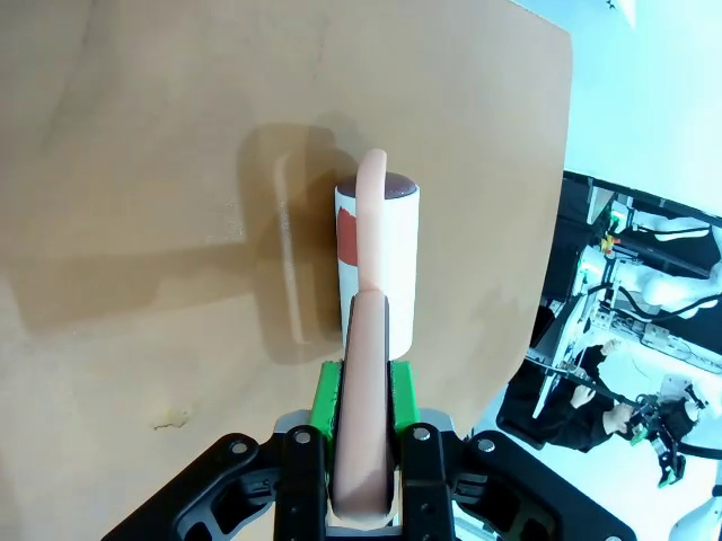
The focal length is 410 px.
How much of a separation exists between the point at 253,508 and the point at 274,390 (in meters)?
0.125

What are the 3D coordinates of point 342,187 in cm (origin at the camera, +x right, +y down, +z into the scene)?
(-0.9, -4.4, 19.8)

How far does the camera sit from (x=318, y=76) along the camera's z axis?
177 millimetres

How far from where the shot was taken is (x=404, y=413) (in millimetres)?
120

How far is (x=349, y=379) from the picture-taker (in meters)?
0.134

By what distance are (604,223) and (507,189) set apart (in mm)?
1687

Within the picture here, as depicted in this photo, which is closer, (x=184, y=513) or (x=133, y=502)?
(x=184, y=513)

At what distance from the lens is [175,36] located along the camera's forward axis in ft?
0.391

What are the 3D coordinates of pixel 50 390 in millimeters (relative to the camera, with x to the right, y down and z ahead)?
(-120, 44, 122)

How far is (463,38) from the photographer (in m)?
0.255

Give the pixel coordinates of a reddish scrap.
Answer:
[349, 238]

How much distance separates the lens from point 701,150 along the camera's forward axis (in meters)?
0.763

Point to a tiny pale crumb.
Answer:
(170,419)

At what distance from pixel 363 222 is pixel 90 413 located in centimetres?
14.1

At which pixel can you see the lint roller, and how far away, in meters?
(378, 265), 0.174 meters

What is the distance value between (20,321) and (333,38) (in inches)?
7.15

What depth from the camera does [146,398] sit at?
158 mm

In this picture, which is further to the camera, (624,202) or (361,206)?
(624,202)

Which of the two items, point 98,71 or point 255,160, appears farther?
point 255,160

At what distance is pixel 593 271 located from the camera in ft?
4.770
